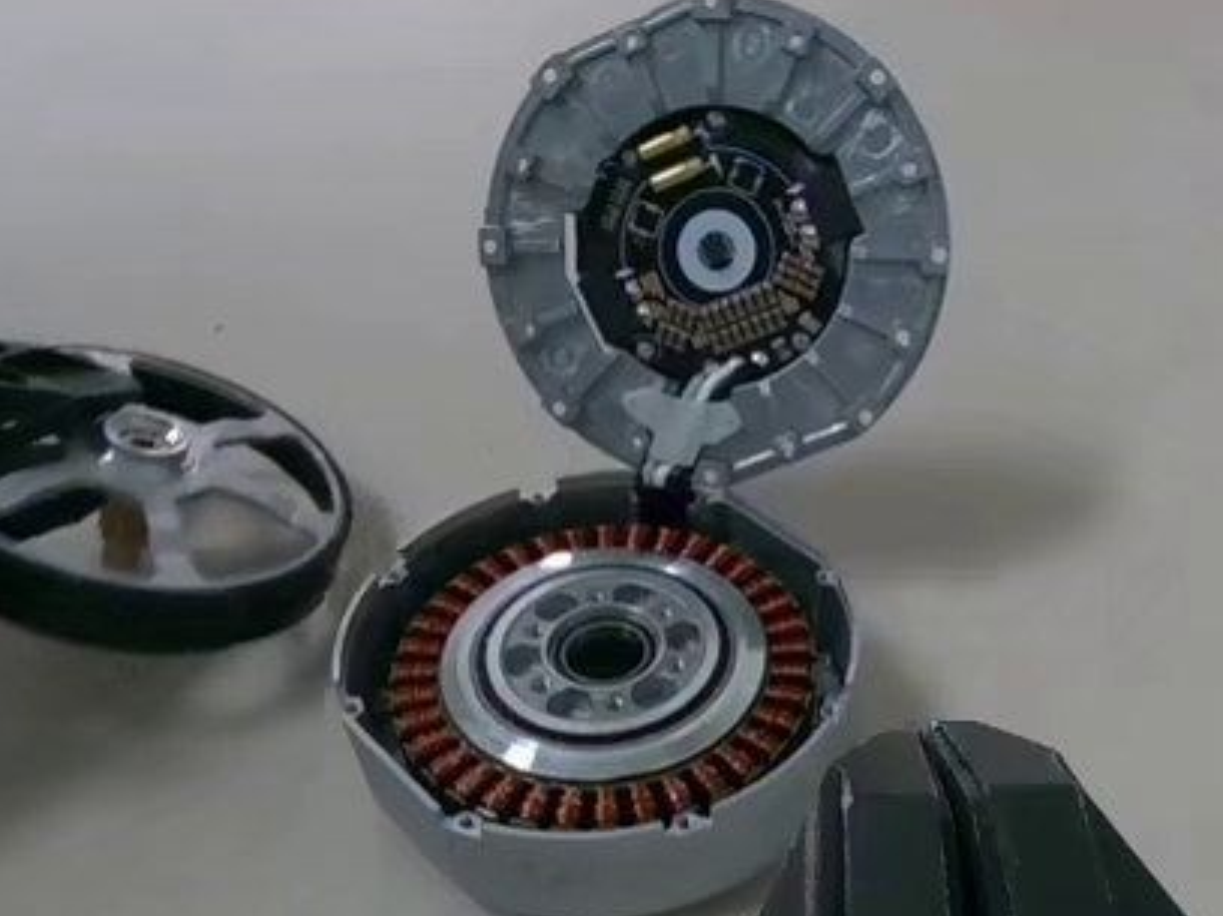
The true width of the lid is 3.5 inches.
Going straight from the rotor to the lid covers 5.0 inches.
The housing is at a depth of 8.3 inches.
